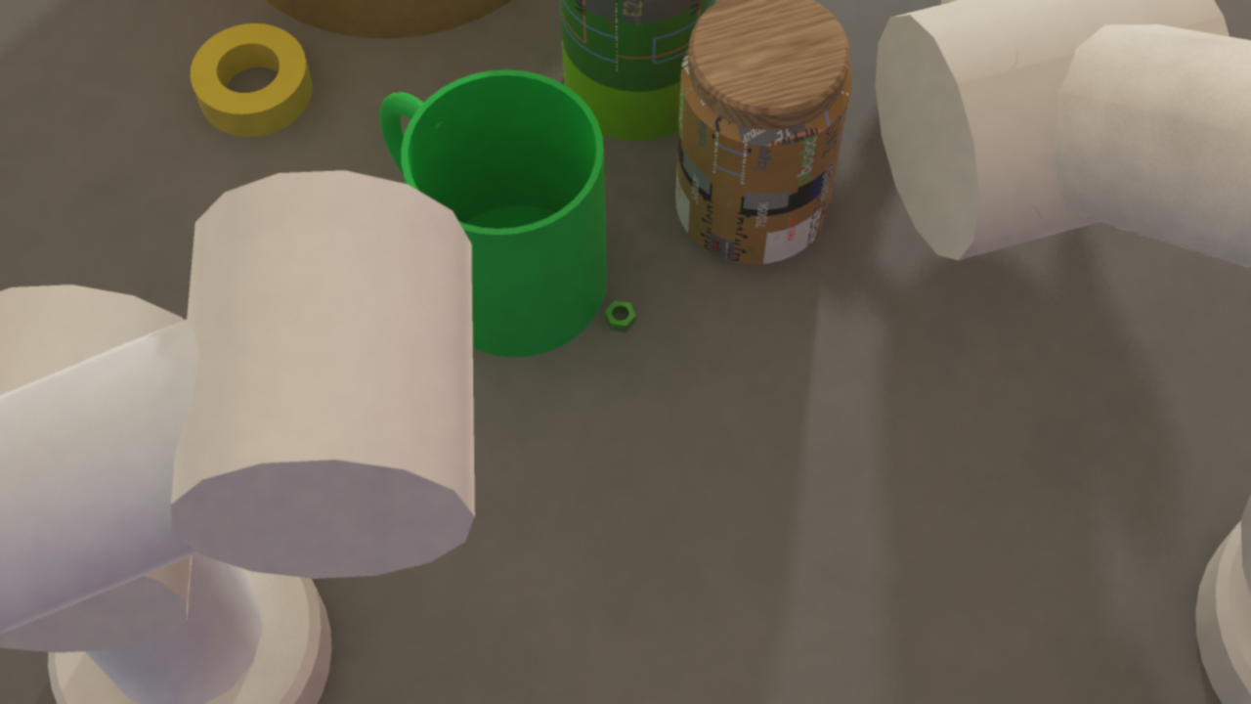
Query: Depth of the mug located at (x=513, y=179) from the viewer?
(1) 1.451m
(2) 0.773m
(3) 2.724m
(4) 5.113m
Result: (2) 0.773m
Query: Work out how far the jar located at (x=760, y=126) is from the camera's viewpoint.
(1) 0.184m
(2) 0.095m
(3) 0.683m
(4) 0.355m
Result: (3) 0.683m
Query: Camera distance of the nut located at (x=617, y=309)?
(1) 0.506m
(2) 0.764m
(3) 0.222m
(4) 0.335m
Result: (2) 0.764m
Query: What's the depth to point (x=572, y=127)?
(1) 0.326m
(2) 0.717m
Result: (2) 0.717m
Query: Based on this photo, what's the distance between the mug located at (x=513, y=179) and the jar located at (x=760, y=126)?
(1) 0.291m
(2) 0.144m
Result: (2) 0.144m
Query: Given 0.4m, is point (x=539, y=264) nearer the camera than that?
(1) Yes
(2) No
Result: (2) No
